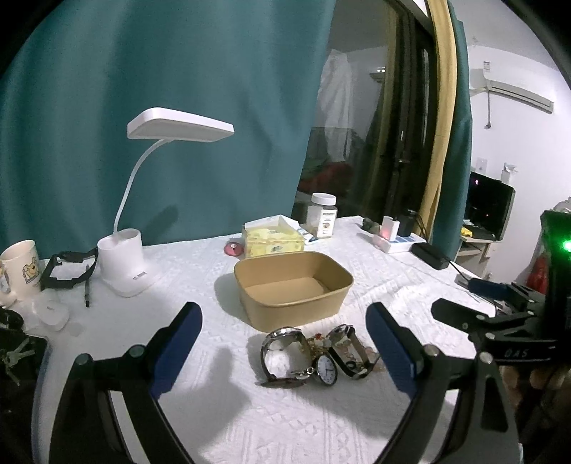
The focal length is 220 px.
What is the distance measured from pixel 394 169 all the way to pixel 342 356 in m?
1.11

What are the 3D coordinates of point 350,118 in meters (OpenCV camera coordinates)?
(0.471, -0.877, 1.310)

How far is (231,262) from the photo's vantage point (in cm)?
43.0

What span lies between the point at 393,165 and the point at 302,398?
1200 millimetres

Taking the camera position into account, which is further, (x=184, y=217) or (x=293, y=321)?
(x=184, y=217)

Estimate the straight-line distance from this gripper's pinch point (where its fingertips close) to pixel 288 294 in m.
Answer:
0.22

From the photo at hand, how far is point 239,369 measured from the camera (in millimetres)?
214

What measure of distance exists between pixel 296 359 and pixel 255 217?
0.39 m

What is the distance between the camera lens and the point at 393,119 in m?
1.05

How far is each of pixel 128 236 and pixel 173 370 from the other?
0.35 metres

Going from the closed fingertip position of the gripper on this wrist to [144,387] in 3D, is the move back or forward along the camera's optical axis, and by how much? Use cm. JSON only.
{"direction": "back", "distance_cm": 8.1}

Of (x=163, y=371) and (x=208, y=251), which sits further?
(x=208, y=251)

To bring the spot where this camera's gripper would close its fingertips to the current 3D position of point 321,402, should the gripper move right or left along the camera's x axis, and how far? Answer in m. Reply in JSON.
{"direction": "right", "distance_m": 0.040}

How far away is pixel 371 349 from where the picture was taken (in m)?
0.25

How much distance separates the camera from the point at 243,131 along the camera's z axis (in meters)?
0.41

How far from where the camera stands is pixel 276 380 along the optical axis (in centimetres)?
19.0

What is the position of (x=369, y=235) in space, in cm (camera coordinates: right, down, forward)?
(27.3, -2.4, 65.4)

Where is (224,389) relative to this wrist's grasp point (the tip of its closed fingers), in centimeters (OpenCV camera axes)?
(-6.1, 11.8, 5.5)

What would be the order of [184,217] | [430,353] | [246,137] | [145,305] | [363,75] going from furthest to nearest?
[363,75] → [184,217] → [246,137] → [145,305] → [430,353]

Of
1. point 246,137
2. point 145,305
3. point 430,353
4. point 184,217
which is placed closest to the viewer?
point 430,353

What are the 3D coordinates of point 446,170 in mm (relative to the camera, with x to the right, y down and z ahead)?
(906, -401, 917)

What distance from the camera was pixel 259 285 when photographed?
35.8cm

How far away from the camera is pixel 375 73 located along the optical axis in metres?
1.16

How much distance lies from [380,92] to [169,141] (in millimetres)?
1667

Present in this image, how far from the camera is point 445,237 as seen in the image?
947mm

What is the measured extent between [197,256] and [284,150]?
0.999ft

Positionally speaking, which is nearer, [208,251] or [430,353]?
[430,353]
